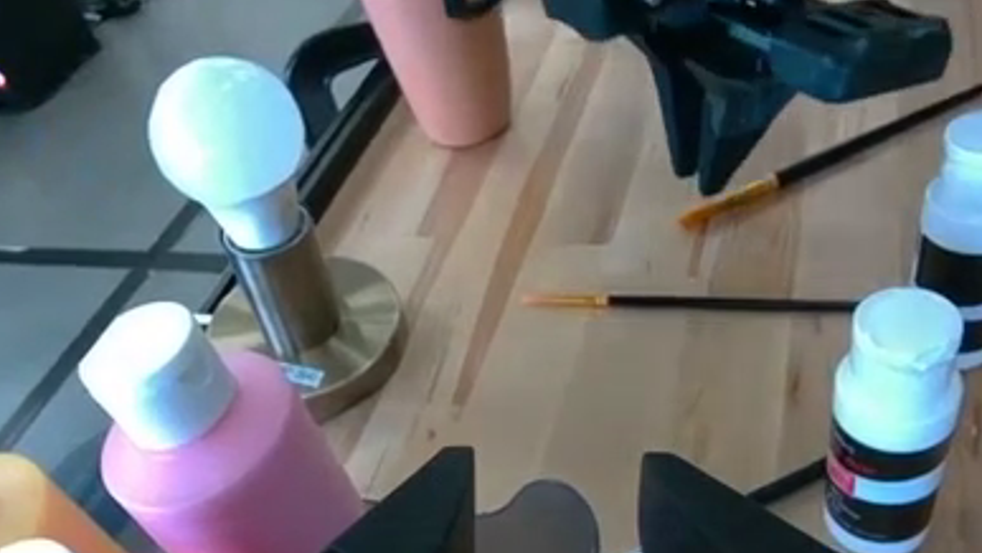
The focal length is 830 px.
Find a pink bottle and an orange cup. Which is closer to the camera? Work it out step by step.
Pink bottle: at (224, 478), depth ≈ 18.4 cm
Orange cup: at (445, 52), depth ≈ 46.5 cm
Compare the depths: 18.4 < 46.5
Closer to the camera: pink bottle
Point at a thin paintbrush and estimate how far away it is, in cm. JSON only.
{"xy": [856, 145], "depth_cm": 42.3}
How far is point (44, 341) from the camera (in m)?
2.001
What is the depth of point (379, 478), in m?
0.353
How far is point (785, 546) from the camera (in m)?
0.076
